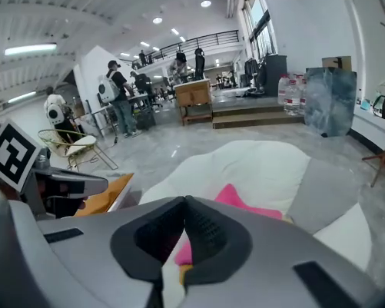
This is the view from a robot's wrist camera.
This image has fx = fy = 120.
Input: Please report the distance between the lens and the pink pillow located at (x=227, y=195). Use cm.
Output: 45.6cm
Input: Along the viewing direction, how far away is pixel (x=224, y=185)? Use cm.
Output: 52.5cm
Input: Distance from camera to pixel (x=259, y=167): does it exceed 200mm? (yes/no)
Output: yes
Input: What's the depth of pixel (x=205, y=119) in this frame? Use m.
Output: 2.296m
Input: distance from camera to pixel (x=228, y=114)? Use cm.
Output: 190.5cm
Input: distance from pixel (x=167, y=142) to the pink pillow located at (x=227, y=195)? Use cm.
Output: 133.0cm
